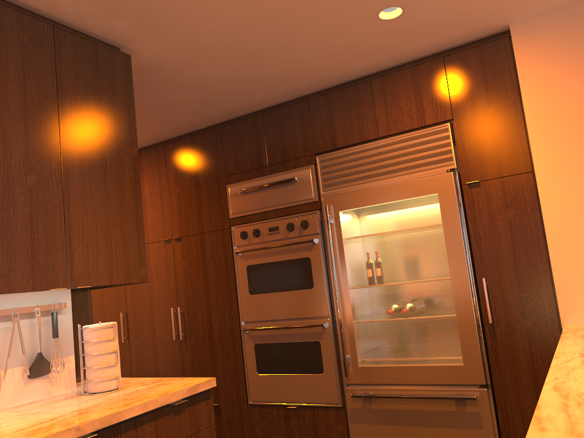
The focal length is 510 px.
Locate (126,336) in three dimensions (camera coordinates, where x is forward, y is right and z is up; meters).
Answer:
(4.35, -1.43, -1.01)

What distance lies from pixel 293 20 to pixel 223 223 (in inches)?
69.3

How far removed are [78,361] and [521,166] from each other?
2.59 m

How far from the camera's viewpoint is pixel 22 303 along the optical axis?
224 cm

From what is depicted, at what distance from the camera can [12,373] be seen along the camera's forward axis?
2157 millimetres

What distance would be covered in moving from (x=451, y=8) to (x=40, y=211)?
2.19 metres

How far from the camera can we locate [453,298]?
2.95 metres

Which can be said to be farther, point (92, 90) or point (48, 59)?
point (92, 90)

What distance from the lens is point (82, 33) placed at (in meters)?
2.43

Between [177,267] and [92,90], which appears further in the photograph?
[177,267]

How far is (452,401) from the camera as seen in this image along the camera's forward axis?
2.93 meters

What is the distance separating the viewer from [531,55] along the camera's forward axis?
2785 mm

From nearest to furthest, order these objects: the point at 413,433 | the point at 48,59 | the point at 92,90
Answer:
the point at 48,59
the point at 92,90
the point at 413,433

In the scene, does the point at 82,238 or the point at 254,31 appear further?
the point at 254,31

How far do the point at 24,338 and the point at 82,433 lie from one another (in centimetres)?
77

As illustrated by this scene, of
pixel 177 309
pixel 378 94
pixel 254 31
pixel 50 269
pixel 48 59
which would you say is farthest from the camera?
pixel 177 309

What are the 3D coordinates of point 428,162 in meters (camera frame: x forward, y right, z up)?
(3.09, 0.83, 0.35)

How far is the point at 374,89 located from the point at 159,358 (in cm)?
270

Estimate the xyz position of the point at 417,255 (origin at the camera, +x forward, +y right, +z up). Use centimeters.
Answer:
(310, 77, -22)

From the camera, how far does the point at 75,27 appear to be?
93.8 inches

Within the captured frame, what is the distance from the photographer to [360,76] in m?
3.36

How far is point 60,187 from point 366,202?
1.84m

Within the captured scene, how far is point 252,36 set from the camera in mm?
2663
